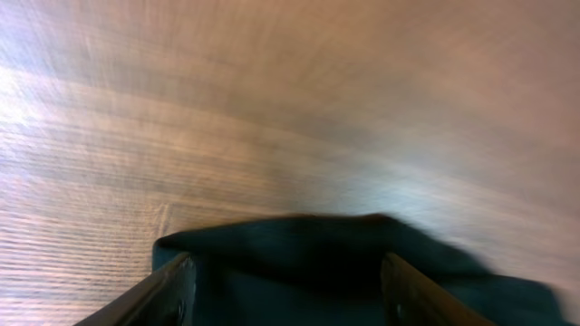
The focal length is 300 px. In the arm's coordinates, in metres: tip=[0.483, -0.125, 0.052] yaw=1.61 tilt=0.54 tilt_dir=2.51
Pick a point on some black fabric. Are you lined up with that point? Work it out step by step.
Black fabric: pixel (288, 270)
Where the gripper would land: (247, 224)
Offset right in the picture ≈ 0.023 m
Offset up in the picture ≈ -0.027 m
Picture right, in the arm's axes = (cos(yaw), sin(yaw)) = (cos(1.61), sin(1.61)) = (-0.039, 0.999)
Picture up, in the arm's axes = (-sin(yaw), cos(yaw)) = (-0.999, -0.039)
Move = offset right * picture right + offset up * picture up = 0.023 * (-0.039, 0.999) + (-0.027) * (-0.999, -0.039) = (0.026, 0.024) m
Goal = tip + move = (0.483, -0.125) + (0.026, 0.024) = (0.509, -0.101) m
Distance to move = sqrt(0.026^2 + 0.024^2) = 0.035 m
Lined up (within 0.02 m)? 0.035 >= 0.02, so no
